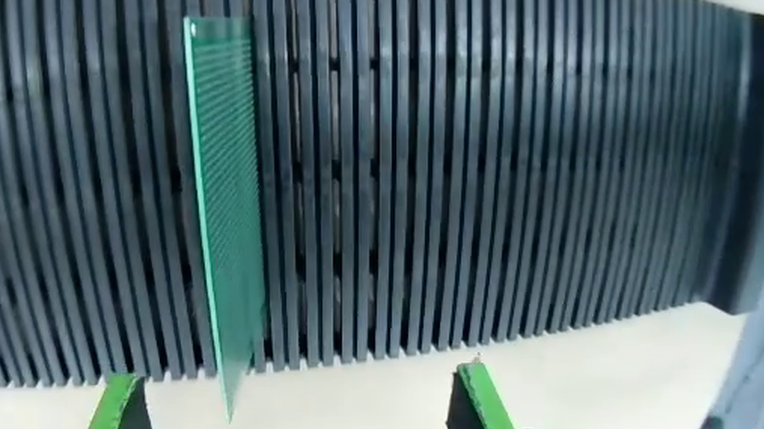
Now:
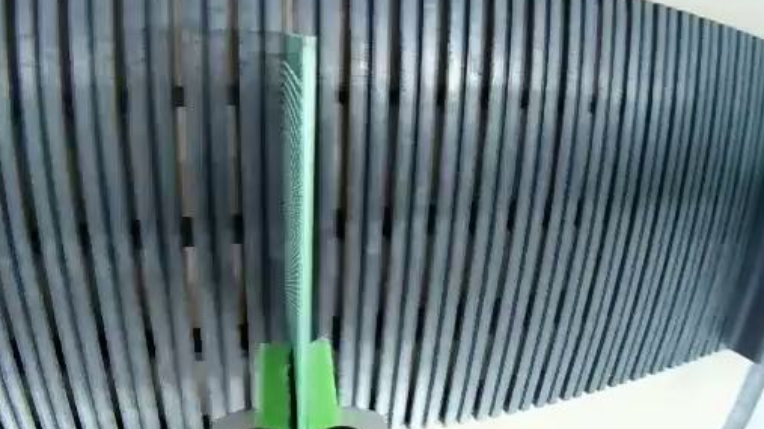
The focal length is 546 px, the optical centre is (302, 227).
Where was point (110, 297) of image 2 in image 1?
[118, 233]
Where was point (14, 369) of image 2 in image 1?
[40, 300]
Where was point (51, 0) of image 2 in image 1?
[70, 5]
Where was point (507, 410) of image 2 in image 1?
[472, 349]
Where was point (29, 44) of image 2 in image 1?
[55, 38]
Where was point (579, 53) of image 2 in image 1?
[502, 23]
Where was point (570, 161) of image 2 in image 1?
[503, 117]
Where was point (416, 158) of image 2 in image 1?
[359, 116]
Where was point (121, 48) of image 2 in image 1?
[123, 39]
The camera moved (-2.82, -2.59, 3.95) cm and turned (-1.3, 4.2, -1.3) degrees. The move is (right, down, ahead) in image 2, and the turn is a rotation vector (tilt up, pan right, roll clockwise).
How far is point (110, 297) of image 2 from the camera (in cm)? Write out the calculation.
In image 1: (118, 233)
Lens distortion: too large to triangulate
Depth ~ 16.3 cm
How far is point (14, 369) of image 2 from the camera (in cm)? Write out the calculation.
In image 1: (40, 300)
Lens distortion: too large to triangulate
Depth ~ 16.5 cm
